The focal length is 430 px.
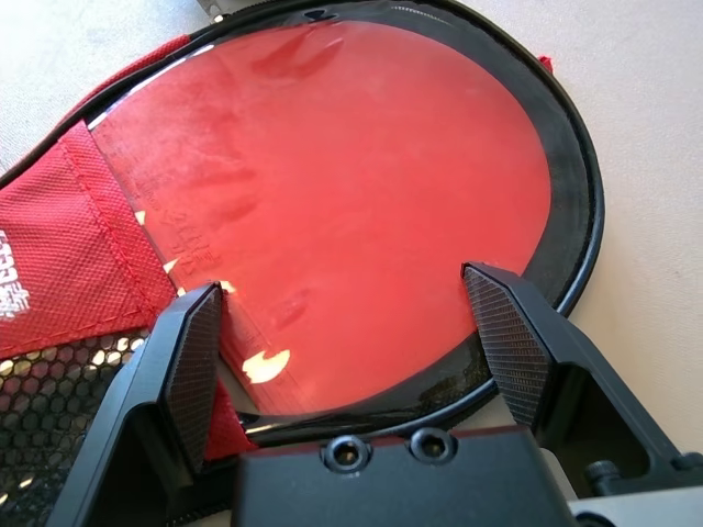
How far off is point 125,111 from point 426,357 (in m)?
0.129

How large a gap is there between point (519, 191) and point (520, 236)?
0.017 m

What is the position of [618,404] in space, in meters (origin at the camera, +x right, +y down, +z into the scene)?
(0.045, 0.023, 0.070)

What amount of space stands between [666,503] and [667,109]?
187 mm

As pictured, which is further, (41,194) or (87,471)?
(41,194)

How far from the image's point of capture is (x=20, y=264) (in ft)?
0.436

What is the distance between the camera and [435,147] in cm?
14.8

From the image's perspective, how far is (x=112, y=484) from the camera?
65mm

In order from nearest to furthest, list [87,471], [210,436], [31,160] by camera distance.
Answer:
[87,471] → [210,436] → [31,160]

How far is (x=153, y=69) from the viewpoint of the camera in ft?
0.515

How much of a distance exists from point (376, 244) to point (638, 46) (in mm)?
172

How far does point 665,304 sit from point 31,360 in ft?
0.681

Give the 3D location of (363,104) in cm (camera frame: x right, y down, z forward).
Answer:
(0.6, -5.7, 15.4)

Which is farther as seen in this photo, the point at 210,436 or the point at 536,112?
the point at 536,112

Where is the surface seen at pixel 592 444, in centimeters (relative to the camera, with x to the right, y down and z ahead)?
(4.4, 3.2, 7.6)

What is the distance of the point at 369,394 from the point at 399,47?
129 millimetres

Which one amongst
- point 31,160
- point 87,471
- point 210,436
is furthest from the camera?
point 31,160

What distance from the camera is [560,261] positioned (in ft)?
0.453

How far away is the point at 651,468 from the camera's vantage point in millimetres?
61

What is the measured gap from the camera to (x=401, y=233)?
136 mm

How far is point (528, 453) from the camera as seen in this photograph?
0.194 ft

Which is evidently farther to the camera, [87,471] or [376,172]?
[376,172]

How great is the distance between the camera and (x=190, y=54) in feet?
0.527
